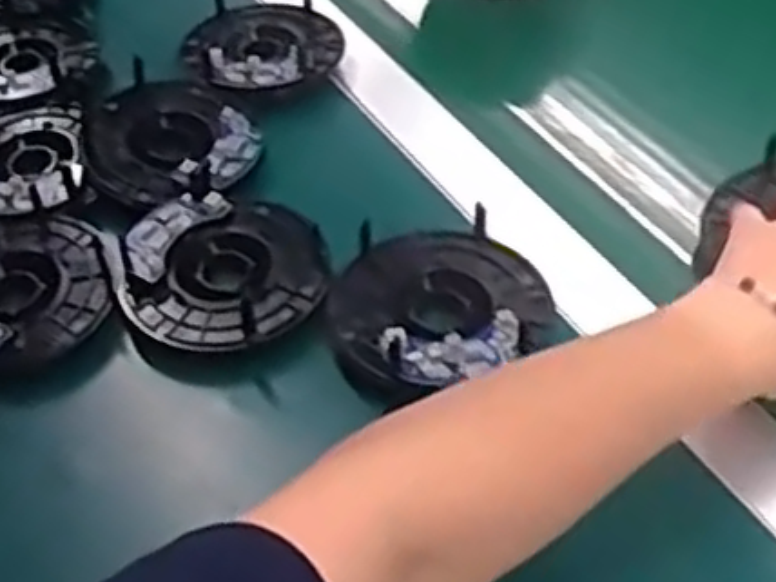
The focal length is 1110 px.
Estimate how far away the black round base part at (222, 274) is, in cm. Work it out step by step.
Endpoints: (113, 277), (332, 277)
True size ≈ 11.0 cm
Apparent size = 332 - 113 = 219 px
Depth = focal length × true size / apparent size = 1110 × 11.0 / 219 = 55.8 cm
